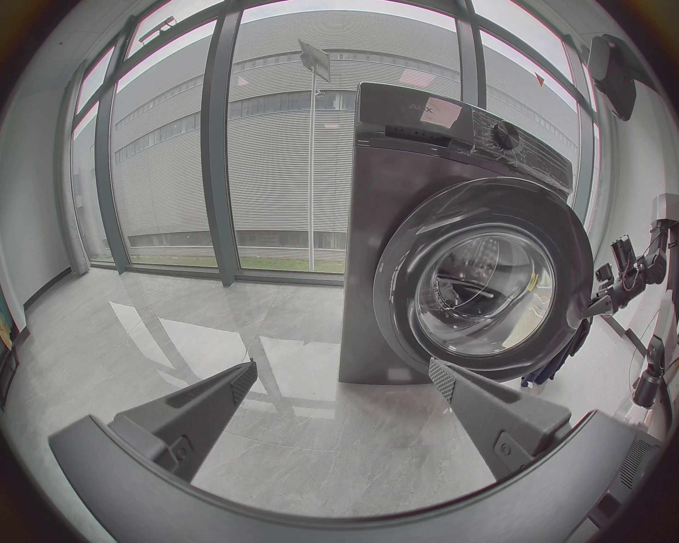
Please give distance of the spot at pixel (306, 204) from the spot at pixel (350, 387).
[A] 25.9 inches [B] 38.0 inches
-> B
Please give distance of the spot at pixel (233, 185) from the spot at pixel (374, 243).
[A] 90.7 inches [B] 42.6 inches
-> B
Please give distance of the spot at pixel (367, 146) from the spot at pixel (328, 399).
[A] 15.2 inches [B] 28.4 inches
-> B
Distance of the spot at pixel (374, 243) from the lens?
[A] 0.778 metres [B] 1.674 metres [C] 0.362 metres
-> C
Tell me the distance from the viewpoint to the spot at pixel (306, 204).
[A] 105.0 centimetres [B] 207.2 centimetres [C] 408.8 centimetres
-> A
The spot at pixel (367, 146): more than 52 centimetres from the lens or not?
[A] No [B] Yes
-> A
